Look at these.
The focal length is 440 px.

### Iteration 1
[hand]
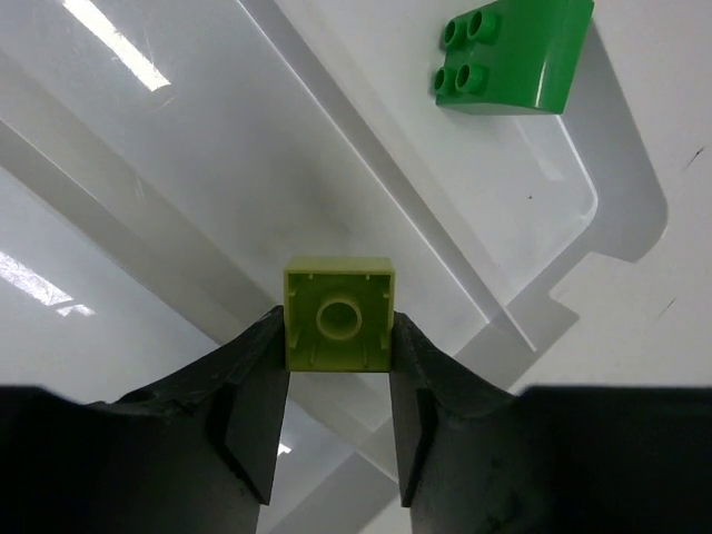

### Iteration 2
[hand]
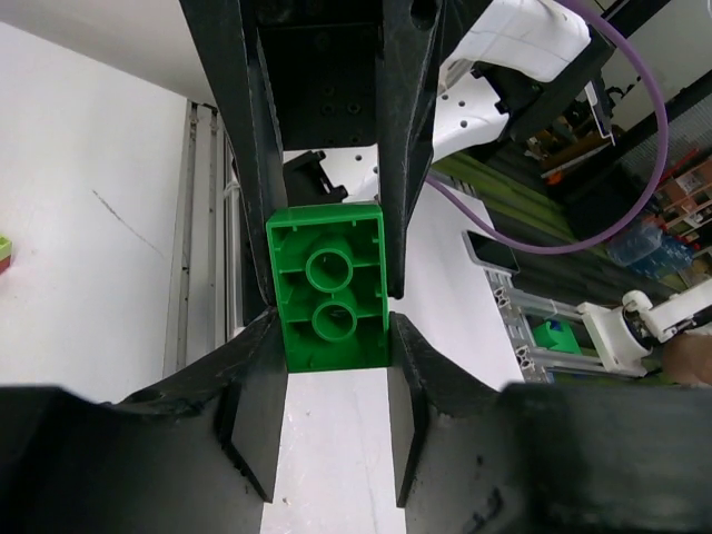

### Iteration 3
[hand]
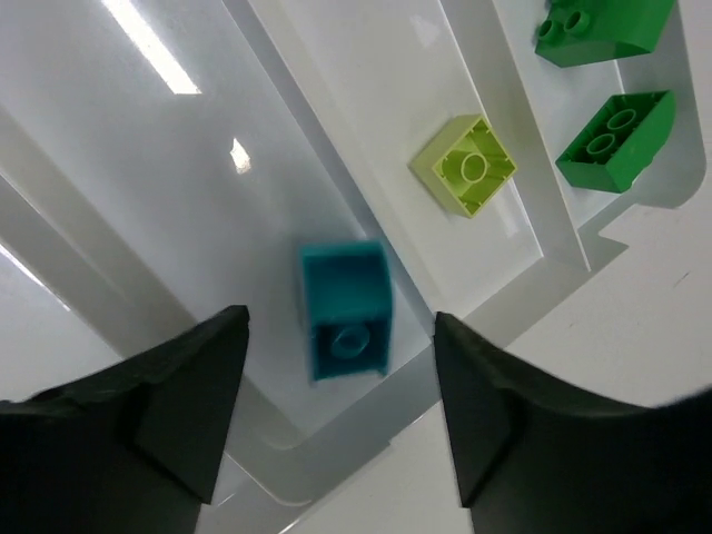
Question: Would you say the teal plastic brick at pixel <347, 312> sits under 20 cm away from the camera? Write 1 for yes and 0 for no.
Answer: 1

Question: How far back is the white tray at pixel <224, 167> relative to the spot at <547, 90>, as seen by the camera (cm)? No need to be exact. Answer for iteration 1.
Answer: 2 cm

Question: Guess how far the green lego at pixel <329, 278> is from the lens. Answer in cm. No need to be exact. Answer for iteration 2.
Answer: 13 cm

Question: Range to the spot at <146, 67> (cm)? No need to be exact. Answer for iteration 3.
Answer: 16 cm

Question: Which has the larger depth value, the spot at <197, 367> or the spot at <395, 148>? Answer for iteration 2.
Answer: the spot at <395, 148>

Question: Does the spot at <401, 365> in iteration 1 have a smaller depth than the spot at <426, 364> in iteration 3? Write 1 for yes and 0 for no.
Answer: 1

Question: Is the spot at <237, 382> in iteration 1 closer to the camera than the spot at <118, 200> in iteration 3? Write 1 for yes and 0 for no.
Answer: 1

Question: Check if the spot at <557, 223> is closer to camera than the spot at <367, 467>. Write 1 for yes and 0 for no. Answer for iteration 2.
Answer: 0

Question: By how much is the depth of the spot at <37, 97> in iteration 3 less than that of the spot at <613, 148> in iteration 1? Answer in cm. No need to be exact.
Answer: 3 cm

